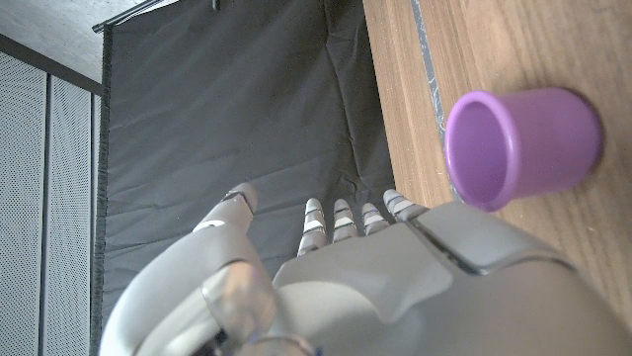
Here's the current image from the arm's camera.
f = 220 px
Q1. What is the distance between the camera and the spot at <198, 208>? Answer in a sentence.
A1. It's about 59.7 cm away.

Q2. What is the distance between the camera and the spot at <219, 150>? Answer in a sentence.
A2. It's about 61.3 cm away.

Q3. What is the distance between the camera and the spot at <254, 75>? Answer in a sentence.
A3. It's about 63.0 cm away.

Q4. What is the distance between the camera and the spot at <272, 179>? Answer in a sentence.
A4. It's about 56.6 cm away.

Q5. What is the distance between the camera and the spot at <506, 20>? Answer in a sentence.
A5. It's about 13.8 cm away.

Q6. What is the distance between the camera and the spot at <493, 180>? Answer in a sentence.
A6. It's about 13.1 cm away.

